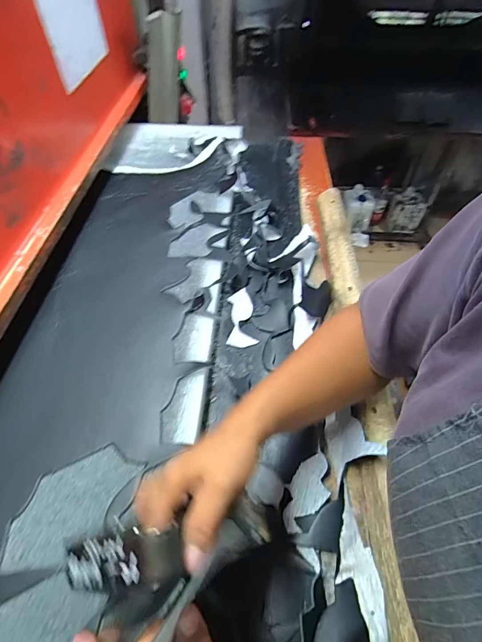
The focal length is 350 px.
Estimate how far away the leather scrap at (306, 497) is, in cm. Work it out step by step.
Edges: (320, 451), (289, 533)
Actual size ≈ 9.7 cm
Apparent size = √((320 - 289)² + (533 - 451)²) = 88 px
Depth = focal length × actual size / apparent size = 350 × 9.7 / 88 = 38.6 cm
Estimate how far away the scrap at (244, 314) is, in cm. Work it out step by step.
Edges: (236, 291), (244, 348)
Actual size ≈ 9.4 cm
Apparent size = √((244 - 236)² + (348 - 291)²) = 58 px
Depth = focal length × actual size / apparent size = 350 × 9.4 / 58 = 56.7 cm
